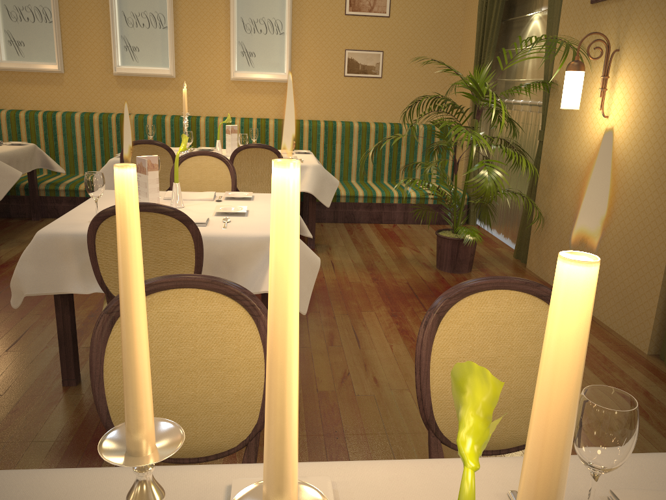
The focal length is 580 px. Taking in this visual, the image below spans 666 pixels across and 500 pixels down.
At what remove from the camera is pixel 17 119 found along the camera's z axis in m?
6.18

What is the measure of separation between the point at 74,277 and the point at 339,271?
7.79 ft

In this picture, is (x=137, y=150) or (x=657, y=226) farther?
(x=137, y=150)

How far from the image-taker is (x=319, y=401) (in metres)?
2.66

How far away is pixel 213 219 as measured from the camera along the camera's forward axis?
2796 mm

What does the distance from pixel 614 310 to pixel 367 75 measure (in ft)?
13.2

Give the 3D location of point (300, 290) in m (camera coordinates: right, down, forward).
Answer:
(-0.15, 0.18, 2.60)

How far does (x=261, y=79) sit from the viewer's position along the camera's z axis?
21.1ft

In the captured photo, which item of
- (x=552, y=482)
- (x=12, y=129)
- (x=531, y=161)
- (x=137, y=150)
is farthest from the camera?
(x=12, y=129)

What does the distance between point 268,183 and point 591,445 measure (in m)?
4.01

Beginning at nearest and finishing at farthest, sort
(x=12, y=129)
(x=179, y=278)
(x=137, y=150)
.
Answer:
1. (x=179, y=278)
2. (x=137, y=150)
3. (x=12, y=129)

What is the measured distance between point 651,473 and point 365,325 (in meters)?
2.54

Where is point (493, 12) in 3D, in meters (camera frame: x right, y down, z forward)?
(1.59, -2.35, 5.69)

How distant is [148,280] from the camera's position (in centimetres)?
136

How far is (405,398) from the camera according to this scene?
8.91 ft

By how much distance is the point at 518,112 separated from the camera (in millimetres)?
5546

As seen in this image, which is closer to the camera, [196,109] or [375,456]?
[375,456]

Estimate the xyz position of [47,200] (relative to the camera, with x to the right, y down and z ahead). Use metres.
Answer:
(-2.88, -0.50, 5.82)

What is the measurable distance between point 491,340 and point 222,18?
5788mm

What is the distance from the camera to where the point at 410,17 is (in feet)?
21.2

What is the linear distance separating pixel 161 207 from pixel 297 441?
6.28ft

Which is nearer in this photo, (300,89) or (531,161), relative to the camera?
(531,161)

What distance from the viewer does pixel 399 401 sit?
269 cm
